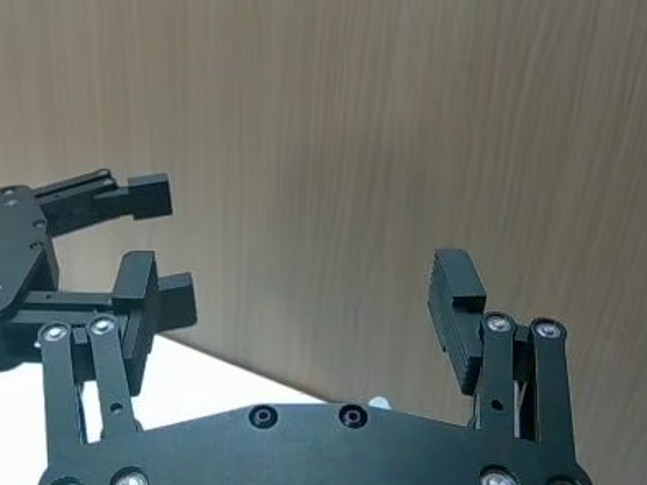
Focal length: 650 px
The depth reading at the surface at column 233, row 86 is forty-seven centimetres.
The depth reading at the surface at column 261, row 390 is fifty-five centimetres.
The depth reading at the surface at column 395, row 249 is forty-six centimetres.
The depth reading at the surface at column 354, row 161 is forty-five centimetres.
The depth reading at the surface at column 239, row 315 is fifty-four centimetres.
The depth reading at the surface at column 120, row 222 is fifty-six centimetres.
